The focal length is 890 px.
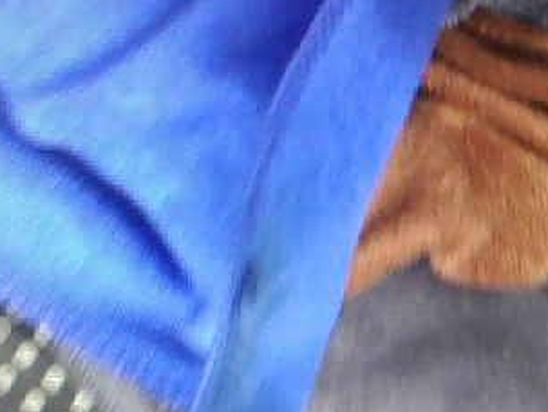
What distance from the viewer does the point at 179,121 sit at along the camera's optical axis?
0.602 ft

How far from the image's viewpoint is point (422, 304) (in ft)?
0.665

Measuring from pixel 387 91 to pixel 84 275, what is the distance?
8.5 cm

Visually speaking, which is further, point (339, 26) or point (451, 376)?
point (451, 376)

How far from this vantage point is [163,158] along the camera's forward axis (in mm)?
188

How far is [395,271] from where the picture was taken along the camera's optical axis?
20.3 cm

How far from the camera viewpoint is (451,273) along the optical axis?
194 mm

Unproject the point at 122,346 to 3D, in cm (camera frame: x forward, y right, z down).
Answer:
(20.3, -3.4, 3.1)

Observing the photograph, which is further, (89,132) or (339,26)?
(89,132)

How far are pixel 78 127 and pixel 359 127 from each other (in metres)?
0.067

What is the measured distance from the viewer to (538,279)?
188 mm

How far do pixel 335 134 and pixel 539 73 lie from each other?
0.191 ft

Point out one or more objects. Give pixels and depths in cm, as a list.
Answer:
- towel [53,26]: 17.9 cm

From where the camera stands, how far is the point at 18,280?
0.196 meters

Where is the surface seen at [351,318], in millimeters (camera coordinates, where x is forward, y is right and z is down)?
(206, 18, 26)

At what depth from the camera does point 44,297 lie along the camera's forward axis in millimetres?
198

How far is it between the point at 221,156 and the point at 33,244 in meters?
0.046
